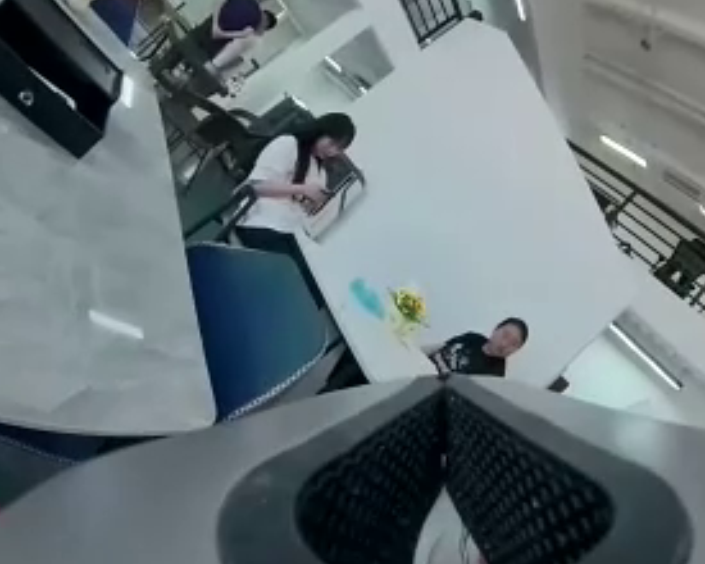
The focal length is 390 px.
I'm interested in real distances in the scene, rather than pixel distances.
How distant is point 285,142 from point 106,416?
167.6 centimetres

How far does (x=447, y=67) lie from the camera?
3.55m

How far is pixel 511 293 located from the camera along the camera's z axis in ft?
8.57

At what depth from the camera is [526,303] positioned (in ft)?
8.39

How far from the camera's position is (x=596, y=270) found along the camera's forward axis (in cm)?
242.4

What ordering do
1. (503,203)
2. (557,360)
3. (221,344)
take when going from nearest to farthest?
(221,344)
(557,360)
(503,203)

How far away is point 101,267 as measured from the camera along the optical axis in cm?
44.8

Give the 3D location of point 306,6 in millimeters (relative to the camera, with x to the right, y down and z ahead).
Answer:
(-764, -3563, 4338)

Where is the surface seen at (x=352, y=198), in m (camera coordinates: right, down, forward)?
(-0.012, -0.735, 3.434)

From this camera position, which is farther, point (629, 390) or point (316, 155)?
point (629, 390)

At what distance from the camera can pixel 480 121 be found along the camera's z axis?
3.13 meters

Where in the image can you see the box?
(37, 67)

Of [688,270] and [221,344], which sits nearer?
[221,344]

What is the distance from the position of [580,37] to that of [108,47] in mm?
6586

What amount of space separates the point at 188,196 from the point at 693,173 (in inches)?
269.86

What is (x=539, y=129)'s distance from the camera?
2863mm

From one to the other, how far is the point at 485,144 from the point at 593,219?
1.13 m

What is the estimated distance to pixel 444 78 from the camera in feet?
11.51
